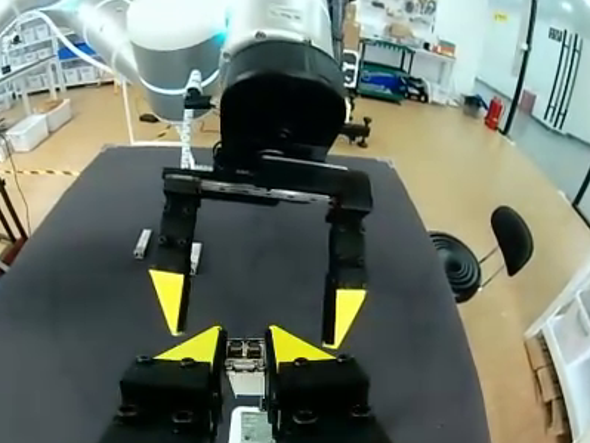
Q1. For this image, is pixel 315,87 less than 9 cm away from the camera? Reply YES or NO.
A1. NO

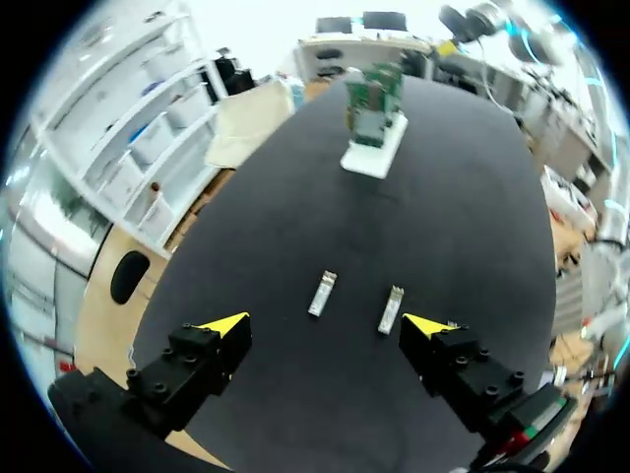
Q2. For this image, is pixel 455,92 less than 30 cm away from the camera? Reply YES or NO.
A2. NO

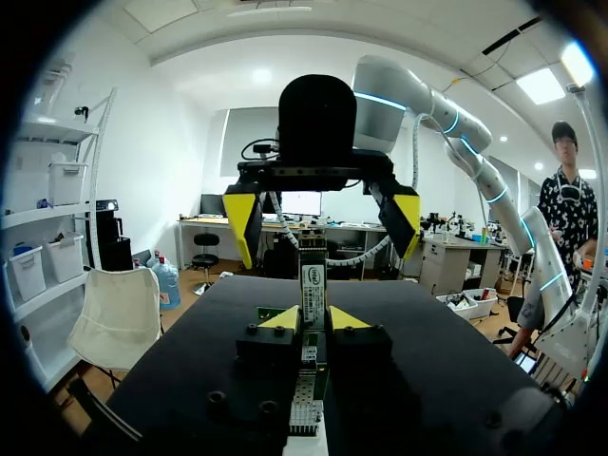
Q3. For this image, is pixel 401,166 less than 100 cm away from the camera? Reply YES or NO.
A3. NO

